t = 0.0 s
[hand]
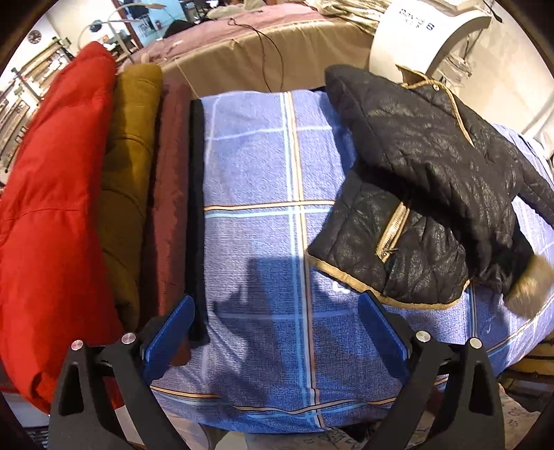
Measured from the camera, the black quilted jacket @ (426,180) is 19.4 cm away.
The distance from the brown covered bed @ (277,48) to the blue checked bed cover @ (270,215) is 94.2 cm.
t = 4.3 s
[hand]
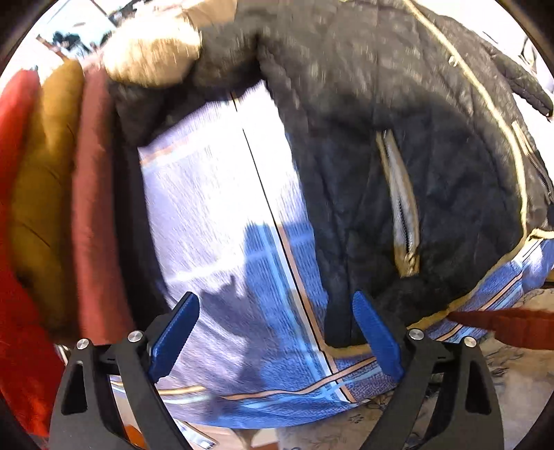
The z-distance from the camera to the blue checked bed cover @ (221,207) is 19.5 cm.
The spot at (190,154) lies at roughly 20.8 cm from the camera.
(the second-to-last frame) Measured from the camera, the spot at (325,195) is 30.0 cm away.
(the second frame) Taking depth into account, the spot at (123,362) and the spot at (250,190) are 16.9 cm apart.
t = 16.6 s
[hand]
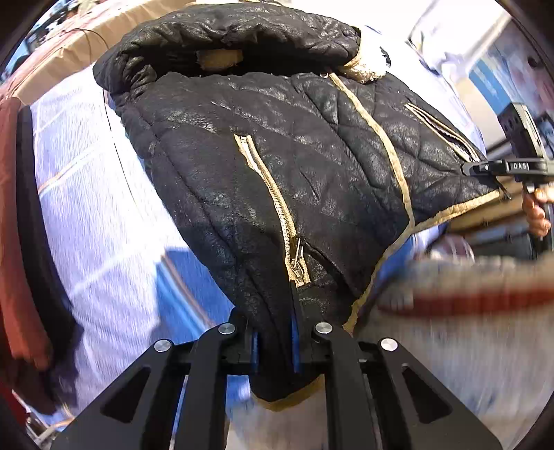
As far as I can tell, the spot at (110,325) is 16.2 cm from the camera.
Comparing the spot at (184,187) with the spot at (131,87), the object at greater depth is the spot at (131,87).
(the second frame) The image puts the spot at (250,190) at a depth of 19.2 cm.
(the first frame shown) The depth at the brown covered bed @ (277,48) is 73.0 cm.
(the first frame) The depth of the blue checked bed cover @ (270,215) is 30.0 cm.
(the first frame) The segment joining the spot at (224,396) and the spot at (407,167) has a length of 38.1 cm.
